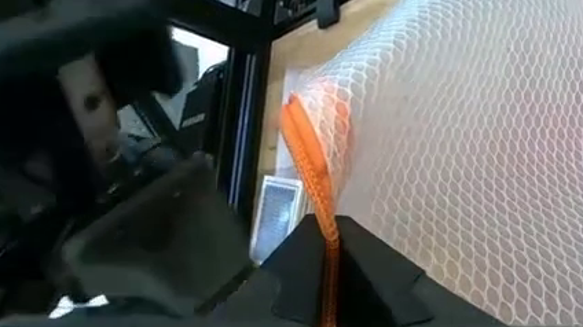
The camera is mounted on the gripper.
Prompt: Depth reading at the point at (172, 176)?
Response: 16.9cm.

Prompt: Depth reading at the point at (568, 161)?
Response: 19.0cm.

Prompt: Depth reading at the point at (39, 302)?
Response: 16.4cm.

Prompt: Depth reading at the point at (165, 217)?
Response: 16.5cm.

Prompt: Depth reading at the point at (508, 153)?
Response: 18.6cm.

